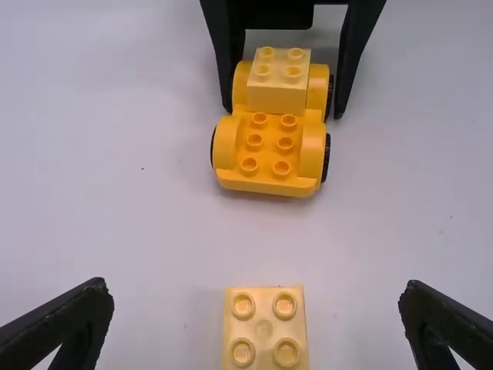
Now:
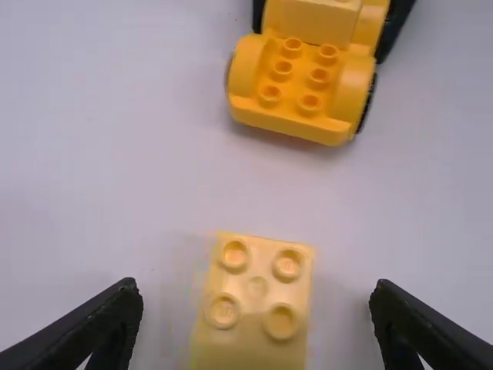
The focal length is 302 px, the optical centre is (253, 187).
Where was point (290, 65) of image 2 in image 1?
[260, 137]
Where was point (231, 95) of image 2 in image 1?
[217, 169]
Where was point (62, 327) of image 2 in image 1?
on the gripper
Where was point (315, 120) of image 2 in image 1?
[287, 181]
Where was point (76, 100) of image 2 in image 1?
[84, 188]
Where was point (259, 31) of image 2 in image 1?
[231, 109]
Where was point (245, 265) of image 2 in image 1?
[251, 312]
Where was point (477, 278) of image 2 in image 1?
[436, 287]
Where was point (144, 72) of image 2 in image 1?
[138, 154]
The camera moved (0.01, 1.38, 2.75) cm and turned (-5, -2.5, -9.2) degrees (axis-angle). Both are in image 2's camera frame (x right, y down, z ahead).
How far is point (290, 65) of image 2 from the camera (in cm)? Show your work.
Same point in image 1: (260, 137)
Lens distortion: small
With the camera's turn undone = (260, 137) rotated by (5, 2.5, 9.2) degrees = (284, 112)
Disparity in y = 112 - 65 = 47 px
Pixels from centre = 112 - 187 = -75 px
Depth = (focal length * move down - pixels from centre * move ahead) / disparity = (302 * 1.38 - (-75) * 2.75) / 47 = (416.76 - (-206.25)) / 47 = 623.01 / 47 = 13.3 cm
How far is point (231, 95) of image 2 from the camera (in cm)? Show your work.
Same point in image 1: (217, 169)
Lens distortion: small
With the camera's turn undone = (217, 169) rotated by (5, 2.5, 9.2) degrees = (235, 138)
Disparity in y = 138 - 95 = 43 px
Pixels from centre = 138 - 187 = -49 px
Depth = (focal length * move down - pixels from centre * move ahead) / disparity = (302 * 1.38 - (-49) * 2.75) / 43 = (416.76 - (-134.75)) / 43 = 551.51 / 43 = 12.8 cm
